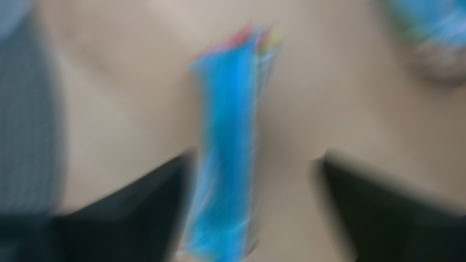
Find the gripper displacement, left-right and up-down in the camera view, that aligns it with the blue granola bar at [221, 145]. Left by 1.5 centimeters, up by 1.4 centimeters
